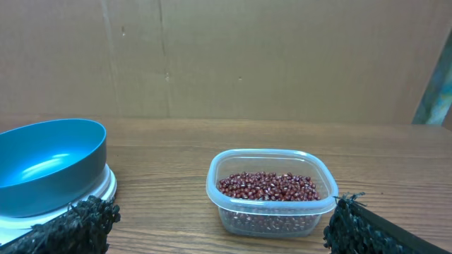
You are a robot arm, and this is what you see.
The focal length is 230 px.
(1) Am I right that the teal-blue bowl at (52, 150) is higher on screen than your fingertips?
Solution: yes
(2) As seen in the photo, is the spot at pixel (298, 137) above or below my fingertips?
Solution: above
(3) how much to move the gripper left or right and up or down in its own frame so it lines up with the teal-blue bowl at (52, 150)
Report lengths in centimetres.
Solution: left 28.2 centimeters, down 12.0 centimeters
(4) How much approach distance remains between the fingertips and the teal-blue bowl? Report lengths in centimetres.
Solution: 24.7 centimeters
